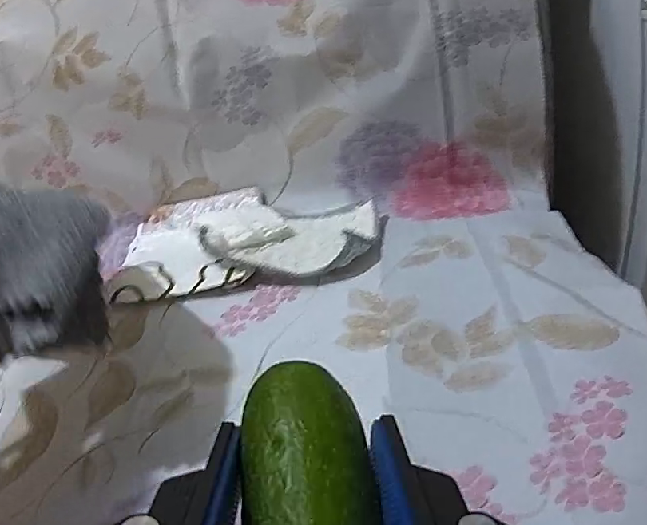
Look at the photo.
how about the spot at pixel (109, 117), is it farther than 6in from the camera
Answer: yes
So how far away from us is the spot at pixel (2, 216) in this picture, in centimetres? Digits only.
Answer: 19.1
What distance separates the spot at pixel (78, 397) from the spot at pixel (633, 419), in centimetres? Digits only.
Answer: 30.6
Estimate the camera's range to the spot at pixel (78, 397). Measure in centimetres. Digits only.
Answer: 27.1
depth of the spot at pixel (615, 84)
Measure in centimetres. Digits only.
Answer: 43.2
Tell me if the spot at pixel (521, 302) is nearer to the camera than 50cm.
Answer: yes
